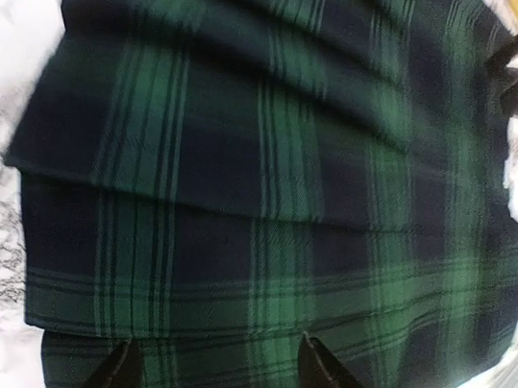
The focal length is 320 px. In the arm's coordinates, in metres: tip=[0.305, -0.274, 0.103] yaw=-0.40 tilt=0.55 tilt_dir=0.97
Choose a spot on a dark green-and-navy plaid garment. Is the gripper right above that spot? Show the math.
Dark green-and-navy plaid garment: at (254, 224)
Going straight down, the gripper lands at: (203, 300)
Error right in the picture ≈ 0.030 m
Error up in the picture ≈ 0.042 m
Picture right, in the arm's axes = (cos(yaw), sin(yaw)) = (cos(-0.40), sin(-0.40)) = (0.921, -0.389)
Picture up, in the arm's axes = (-sin(yaw), cos(yaw)) = (0.389, 0.921)
Move = error right × picture right + error up × picture up = 0.030 × (0.921, -0.389) + 0.042 × (0.389, 0.921) = (0.044, 0.027) m
Goal = tip + move = (0.305, -0.274) + (0.044, 0.027) = (0.349, -0.247) m
Length of the move = √(0.044² + 0.027²) = 0.052 m
Lined up (within 0.02 m)? 0.052 ≥ 0.02, so no
